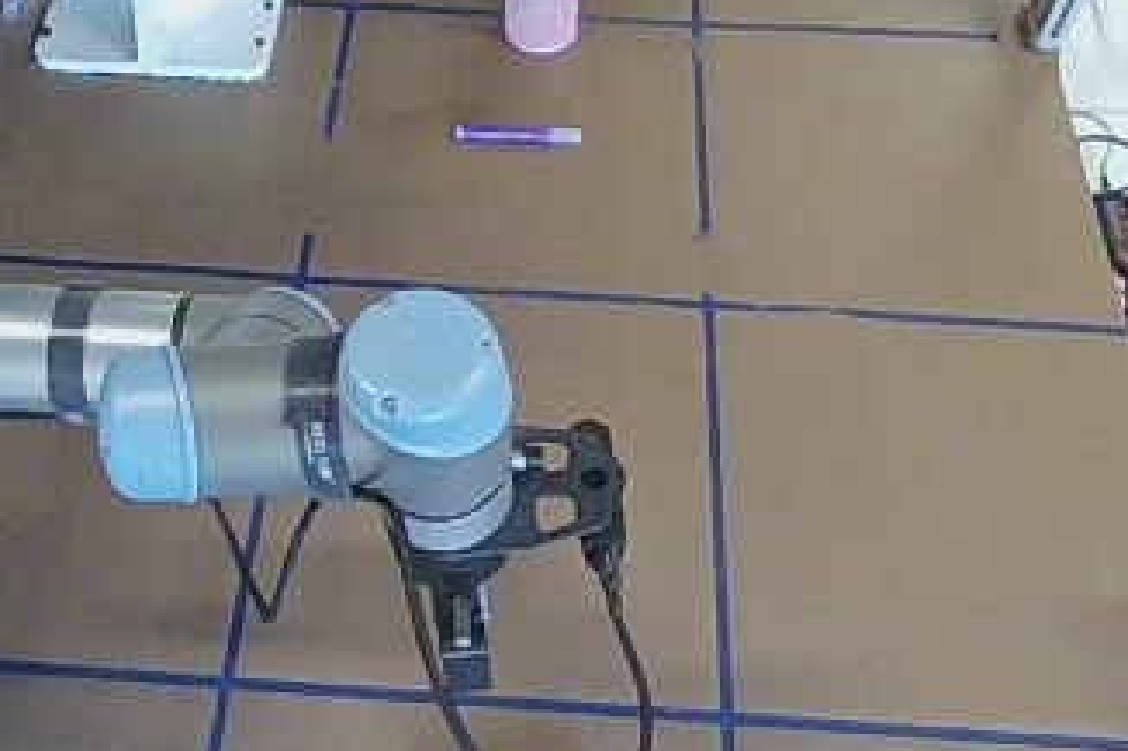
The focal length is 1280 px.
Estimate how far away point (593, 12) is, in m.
1.471
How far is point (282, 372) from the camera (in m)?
0.597
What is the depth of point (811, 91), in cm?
140.2
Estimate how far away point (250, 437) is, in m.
0.593
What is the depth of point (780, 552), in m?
1.090
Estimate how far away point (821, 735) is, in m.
0.998
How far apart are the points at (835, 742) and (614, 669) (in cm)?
17.8
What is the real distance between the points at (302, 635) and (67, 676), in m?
0.190
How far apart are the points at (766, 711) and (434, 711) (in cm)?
26.2
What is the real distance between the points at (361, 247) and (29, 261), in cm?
32.8
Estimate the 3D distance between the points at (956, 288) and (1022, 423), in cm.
15.6
